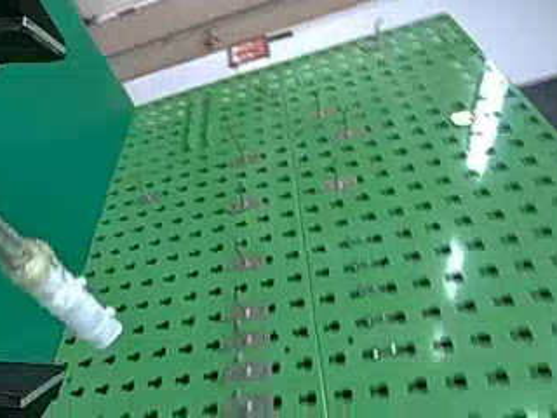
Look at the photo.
Is the gap between the camera and point (342, 91) smaller than 2500 mm? Write 1 for yes and 0 for no.
1
Check the photo: how much farther is point (394, 79) than the yellowish collar near (35, 262)? Report lengths in mm. Leave out the unit.
649
distance camera point (136, 239)
Report lengths in mm. Leave out the unit.
829
For this image, determine the depth of point (148, 70). Report lengths in mm. Leave out the unit.
1894
What's the depth of point (188, 291) in this frame? Report lengths in mm. Leave out the unit.
702
how far apart the yellowish collar near (35, 262) and point (136, 239)
Report lengths in mm. Leave out the unit.
521
From where the camera stands, is point (255, 354) or point (32, 94) closer?
point (255, 354)
Kindly provide the distance between point (148, 70) and point (188, 291). Report lengths in mm. Leave out the unit.
1557
